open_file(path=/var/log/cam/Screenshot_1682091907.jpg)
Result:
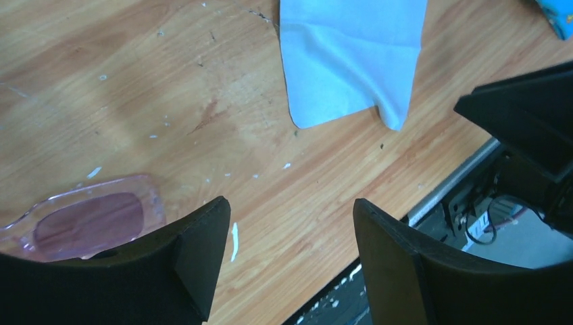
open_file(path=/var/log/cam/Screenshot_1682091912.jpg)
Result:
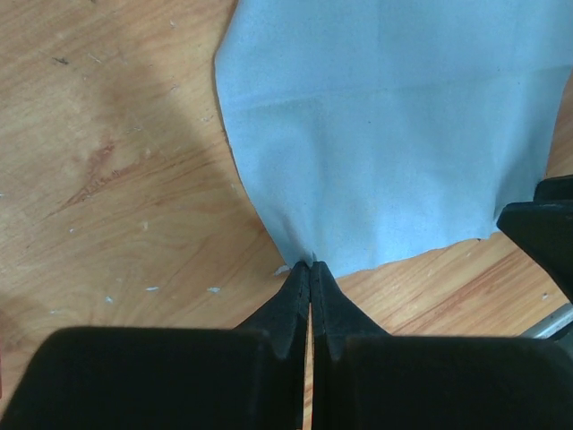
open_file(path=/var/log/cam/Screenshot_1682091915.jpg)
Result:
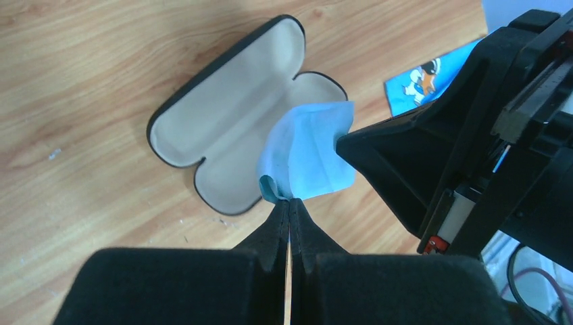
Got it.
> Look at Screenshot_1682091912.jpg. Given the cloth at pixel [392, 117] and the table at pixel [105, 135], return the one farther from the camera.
The cloth
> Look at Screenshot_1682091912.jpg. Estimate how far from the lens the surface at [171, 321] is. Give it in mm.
146 mm
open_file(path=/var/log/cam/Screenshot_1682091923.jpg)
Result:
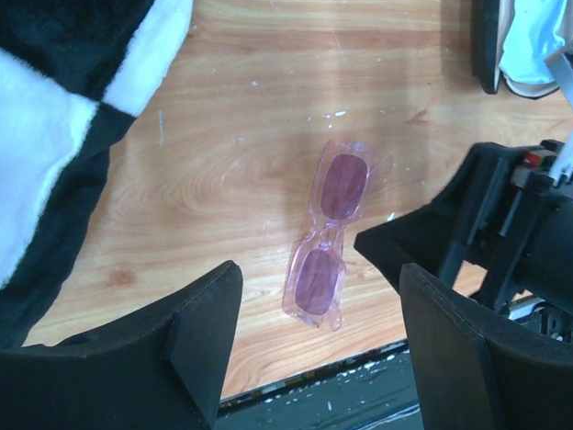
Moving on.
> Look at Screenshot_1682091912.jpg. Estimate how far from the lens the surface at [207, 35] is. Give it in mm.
108 mm
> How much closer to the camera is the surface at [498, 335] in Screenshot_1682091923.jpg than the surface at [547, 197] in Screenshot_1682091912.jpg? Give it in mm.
85 mm
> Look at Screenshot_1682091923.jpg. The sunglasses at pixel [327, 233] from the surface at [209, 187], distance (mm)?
101 mm
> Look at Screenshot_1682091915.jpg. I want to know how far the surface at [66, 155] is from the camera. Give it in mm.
215 mm
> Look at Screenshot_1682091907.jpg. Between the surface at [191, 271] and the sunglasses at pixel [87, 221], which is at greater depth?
The sunglasses at pixel [87, 221]
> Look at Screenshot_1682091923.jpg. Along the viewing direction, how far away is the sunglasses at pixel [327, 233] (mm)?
322 mm
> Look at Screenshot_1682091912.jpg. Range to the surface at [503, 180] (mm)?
158 mm
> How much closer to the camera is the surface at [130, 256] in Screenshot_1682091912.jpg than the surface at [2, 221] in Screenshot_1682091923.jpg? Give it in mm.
29 mm
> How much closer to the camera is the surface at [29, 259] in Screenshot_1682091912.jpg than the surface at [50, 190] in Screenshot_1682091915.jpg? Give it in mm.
92 mm
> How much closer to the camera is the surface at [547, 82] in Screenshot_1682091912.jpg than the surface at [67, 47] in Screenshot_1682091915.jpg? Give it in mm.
64 mm
